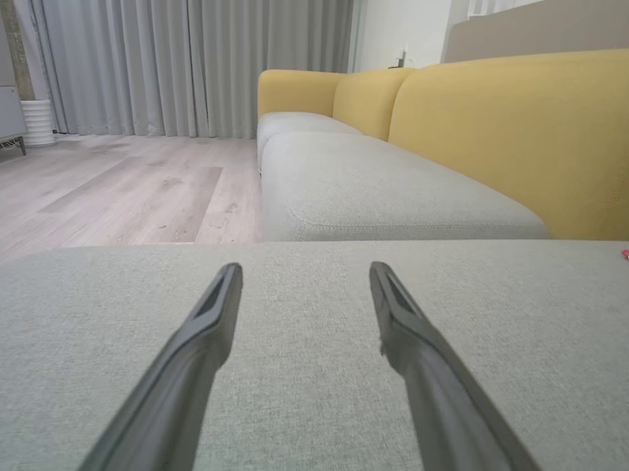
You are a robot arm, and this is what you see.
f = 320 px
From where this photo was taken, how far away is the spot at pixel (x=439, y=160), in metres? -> ~1.125 metres.
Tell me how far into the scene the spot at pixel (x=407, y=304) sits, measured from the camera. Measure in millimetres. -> ~86 millimetres.
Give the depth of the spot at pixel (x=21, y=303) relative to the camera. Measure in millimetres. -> ~252 millimetres.
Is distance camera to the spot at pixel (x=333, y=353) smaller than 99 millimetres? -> Nope.
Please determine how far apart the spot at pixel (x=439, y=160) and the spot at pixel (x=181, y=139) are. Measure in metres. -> ~2.758 metres.
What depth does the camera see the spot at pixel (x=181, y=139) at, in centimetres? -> ~314.4 centimetres.
